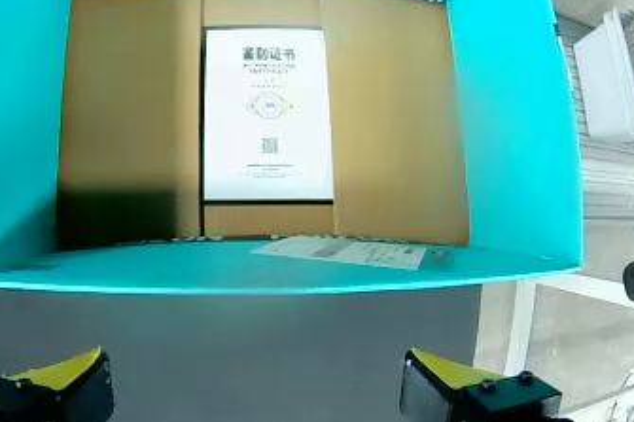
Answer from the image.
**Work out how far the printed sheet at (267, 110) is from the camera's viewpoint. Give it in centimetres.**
34.7 cm

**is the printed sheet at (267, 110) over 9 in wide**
No

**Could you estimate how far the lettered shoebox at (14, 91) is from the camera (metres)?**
0.255 m

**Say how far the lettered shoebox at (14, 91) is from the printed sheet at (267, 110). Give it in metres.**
0.218 m

